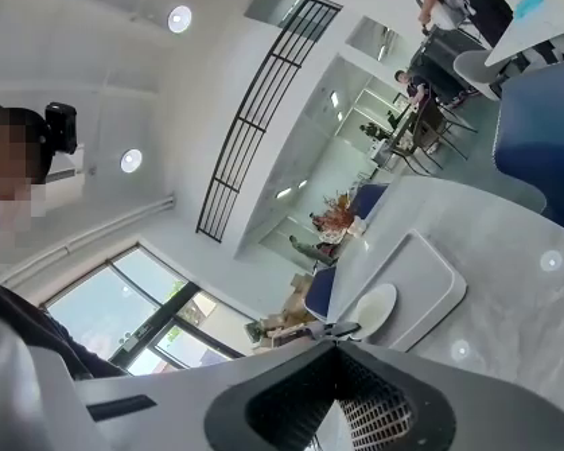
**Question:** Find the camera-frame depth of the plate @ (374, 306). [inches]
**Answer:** Maybe 16.3 inches.

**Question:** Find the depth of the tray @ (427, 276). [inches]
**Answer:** Maybe 11.7 inches.

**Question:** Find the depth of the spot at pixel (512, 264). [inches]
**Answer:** Maybe 5.9 inches.

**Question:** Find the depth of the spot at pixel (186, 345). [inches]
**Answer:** Maybe 123.2 inches.

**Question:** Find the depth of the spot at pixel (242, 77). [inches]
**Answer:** Maybe 145.1 inches.

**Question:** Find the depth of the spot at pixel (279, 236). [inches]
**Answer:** Maybe 235.5 inches.

